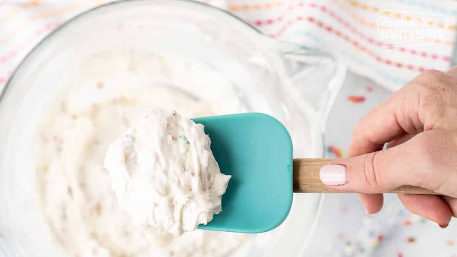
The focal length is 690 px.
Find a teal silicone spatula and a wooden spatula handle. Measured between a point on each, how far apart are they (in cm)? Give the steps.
Teal silicone spatula: pixel (262, 173), depth: about 36.7 cm
Wooden spatula handle: pixel (316, 186), depth: about 35.4 cm
Gap in the image plane: about 2.7 cm
Depth gap = 36.7 - 35.4 = 1.3 cm
Straight-line distance = sqrt(gap in the image plane^2 + depth gap^2) = sqrt(2.7^2 + 1.3^2) = 3.0 cm
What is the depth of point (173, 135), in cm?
35.5
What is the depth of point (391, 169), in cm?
32.7
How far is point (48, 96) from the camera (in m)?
0.443
